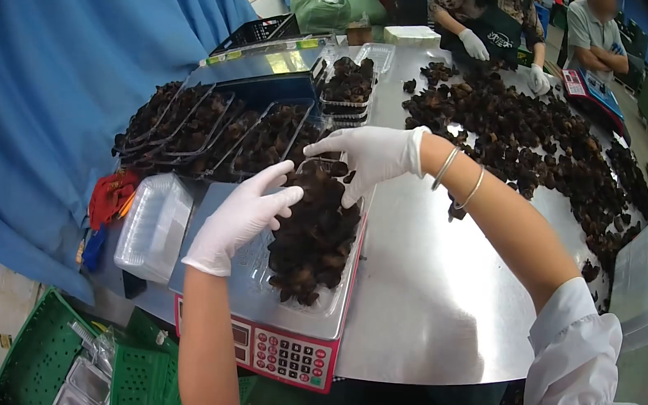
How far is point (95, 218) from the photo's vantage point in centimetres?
61.8

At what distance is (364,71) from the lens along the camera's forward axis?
638 millimetres

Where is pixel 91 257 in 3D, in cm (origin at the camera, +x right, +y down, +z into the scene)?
(-76.5, 16.8, 55.9)

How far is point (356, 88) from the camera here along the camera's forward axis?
0.596m

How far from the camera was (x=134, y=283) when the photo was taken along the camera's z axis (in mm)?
485

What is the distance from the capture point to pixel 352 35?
189.4 cm

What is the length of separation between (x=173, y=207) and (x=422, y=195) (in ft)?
1.738

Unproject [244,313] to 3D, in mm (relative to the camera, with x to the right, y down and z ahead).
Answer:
(-117, 164, 337)

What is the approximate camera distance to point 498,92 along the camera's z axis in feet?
1.992

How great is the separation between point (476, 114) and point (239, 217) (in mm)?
645

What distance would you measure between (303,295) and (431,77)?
0.765 meters

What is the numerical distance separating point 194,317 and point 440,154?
0.290 meters

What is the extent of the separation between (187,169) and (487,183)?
688 mm

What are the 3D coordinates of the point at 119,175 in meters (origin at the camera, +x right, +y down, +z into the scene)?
(-0.721, -0.108, 0.683)

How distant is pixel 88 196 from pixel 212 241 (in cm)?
89.8

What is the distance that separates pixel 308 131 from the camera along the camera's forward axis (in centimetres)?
57.2

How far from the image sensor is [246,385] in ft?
3.099

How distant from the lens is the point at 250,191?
10.24 inches
